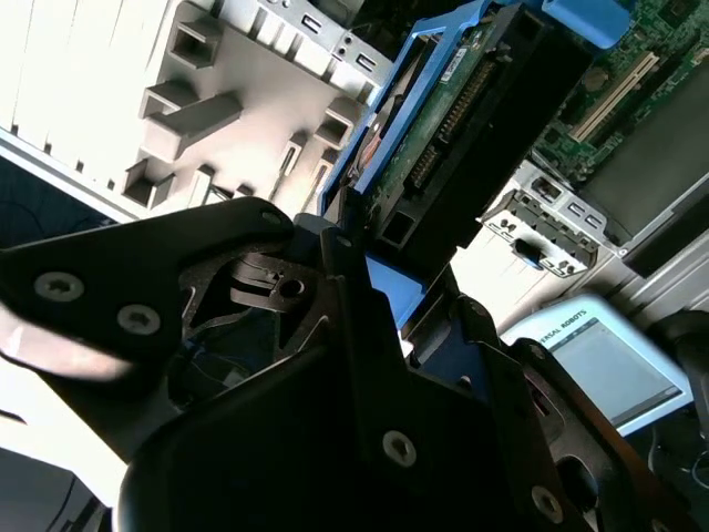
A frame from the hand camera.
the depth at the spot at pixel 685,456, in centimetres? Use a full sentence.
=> The camera sees the spot at pixel 685,456 at a depth of 163.2cm.
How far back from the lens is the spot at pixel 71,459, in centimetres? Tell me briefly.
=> The spot at pixel 71,459 sits 7.1cm from the camera.
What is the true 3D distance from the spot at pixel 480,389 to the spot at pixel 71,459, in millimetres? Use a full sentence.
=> The real-world distance between the spot at pixel 480,389 and the spot at pixel 71,459 is approximately 78mm.
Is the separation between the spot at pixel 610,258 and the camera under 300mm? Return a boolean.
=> false
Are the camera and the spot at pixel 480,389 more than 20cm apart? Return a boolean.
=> false
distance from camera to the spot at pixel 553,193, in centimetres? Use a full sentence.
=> Relative to the camera, the spot at pixel 553,193 sits at a depth of 28.2cm.
